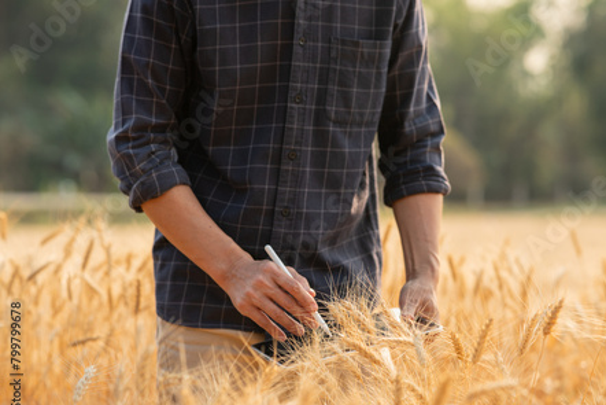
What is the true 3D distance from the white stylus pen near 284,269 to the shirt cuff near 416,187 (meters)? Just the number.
0.36
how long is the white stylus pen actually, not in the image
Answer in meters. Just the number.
0.15
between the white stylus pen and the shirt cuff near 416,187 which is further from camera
shirt cuff
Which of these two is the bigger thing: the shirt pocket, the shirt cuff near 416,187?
shirt pocket
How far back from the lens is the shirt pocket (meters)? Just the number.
1.73
